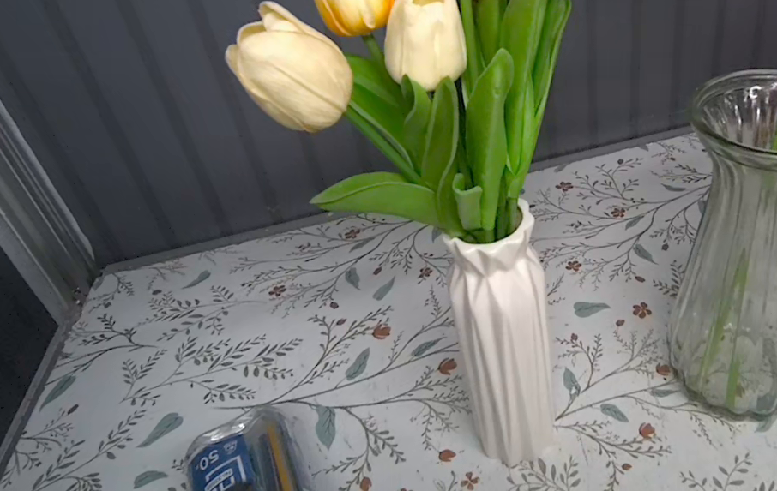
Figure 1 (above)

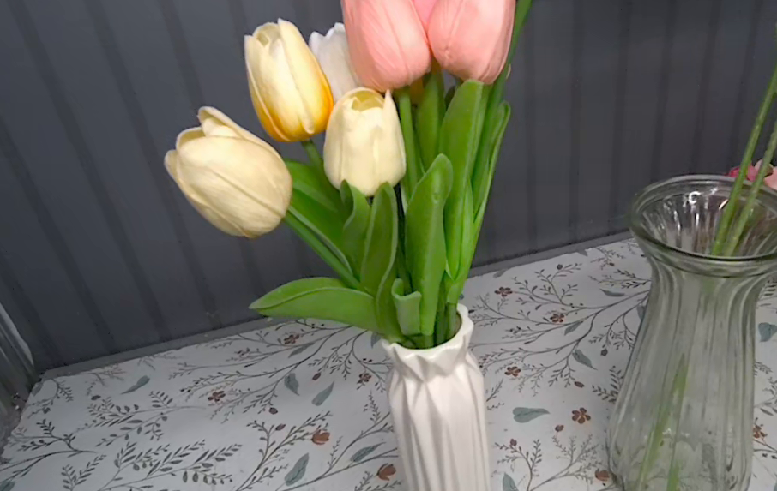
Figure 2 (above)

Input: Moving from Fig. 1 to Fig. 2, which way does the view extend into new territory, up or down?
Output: up
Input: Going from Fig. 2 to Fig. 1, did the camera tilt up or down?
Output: down
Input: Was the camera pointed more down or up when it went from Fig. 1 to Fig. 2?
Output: up
